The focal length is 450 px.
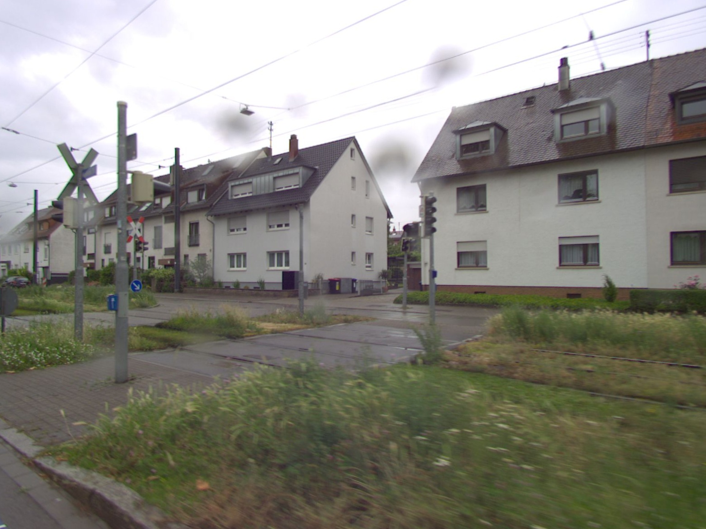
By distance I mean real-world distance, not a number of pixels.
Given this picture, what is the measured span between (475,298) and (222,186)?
2584 centimetres

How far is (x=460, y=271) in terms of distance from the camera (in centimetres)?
2377

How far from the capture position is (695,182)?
18573mm

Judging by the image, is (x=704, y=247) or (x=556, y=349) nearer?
(x=556, y=349)

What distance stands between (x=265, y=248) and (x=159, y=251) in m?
14.4

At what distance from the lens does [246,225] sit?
3395 cm

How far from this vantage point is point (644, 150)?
19.3 m

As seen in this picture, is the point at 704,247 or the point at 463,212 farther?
the point at 463,212

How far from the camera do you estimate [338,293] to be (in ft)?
103

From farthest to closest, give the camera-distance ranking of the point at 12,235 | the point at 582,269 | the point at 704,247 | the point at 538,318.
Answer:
the point at 12,235 → the point at 582,269 → the point at 704,247 → the point at 538,318

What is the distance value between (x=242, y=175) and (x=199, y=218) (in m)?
5.20

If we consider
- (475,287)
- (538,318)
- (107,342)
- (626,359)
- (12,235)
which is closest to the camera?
(626,359)

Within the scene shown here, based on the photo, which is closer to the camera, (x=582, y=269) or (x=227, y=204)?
(x=582, y=269)

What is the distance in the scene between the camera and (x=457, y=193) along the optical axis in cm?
2412

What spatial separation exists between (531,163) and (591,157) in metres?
2.37

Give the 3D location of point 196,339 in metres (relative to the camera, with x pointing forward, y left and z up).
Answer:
(10.08, 3.55, -1.65)

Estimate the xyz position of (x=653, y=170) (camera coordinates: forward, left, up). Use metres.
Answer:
(19.09, -11.93, 3.66)

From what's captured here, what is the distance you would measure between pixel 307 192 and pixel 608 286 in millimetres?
18409

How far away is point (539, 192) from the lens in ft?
71.0

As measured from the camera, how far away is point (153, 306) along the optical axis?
68.0 ft

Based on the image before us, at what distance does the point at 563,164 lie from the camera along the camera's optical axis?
21.0 m

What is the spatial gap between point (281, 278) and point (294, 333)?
2025 centimetres

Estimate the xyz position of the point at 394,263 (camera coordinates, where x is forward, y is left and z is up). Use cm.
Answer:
(5910, -523, 16)
